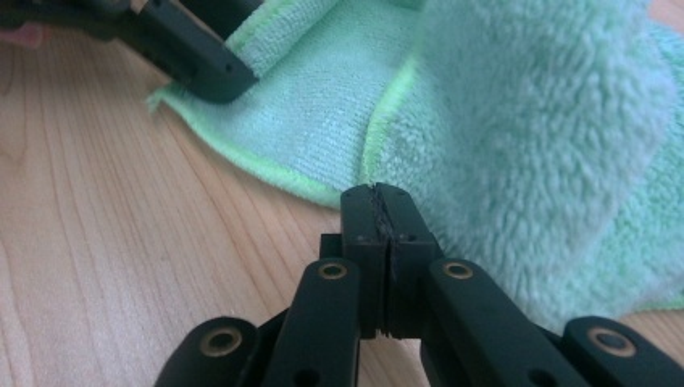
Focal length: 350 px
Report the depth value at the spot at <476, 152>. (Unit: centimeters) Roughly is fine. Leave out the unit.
9
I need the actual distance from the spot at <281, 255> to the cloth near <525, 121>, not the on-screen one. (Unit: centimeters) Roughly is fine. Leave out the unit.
8
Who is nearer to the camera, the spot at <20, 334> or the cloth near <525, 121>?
cloth near <525, 121>
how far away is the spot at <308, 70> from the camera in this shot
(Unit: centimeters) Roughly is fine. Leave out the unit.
14
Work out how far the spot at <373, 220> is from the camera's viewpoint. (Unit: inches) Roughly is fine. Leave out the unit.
3
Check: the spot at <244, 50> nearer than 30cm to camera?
Yes
